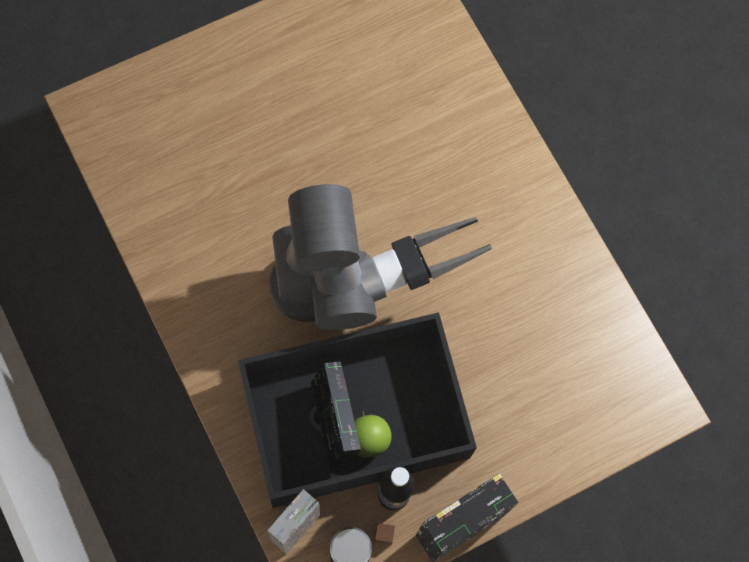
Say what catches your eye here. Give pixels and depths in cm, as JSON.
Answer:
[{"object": "box", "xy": [466, 517], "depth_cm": 219.8}]

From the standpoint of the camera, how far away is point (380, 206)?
2.575 metres

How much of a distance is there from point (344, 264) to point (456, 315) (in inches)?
14.70

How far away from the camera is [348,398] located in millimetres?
2349

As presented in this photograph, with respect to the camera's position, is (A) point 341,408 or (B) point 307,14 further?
(B) point 307,14

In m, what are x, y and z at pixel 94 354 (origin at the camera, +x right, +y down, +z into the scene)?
(-0.689, 0.181, 3.176)

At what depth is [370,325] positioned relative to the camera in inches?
98.53

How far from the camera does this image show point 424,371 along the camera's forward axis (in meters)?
2.476

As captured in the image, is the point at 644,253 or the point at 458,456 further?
the point at 644,253

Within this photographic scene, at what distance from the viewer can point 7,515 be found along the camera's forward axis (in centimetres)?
204.2

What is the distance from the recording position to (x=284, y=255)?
2338 millimetres

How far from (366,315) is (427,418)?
0.271 meters

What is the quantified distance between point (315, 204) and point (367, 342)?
0.372 metres

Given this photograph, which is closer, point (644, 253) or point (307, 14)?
point (307, 14)

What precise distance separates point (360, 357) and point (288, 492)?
1.072ft

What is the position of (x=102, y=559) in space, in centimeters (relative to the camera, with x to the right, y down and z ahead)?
(-58.9, 60.3, 280.2)

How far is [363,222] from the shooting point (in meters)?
2.564

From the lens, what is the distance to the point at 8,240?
10.681 feet
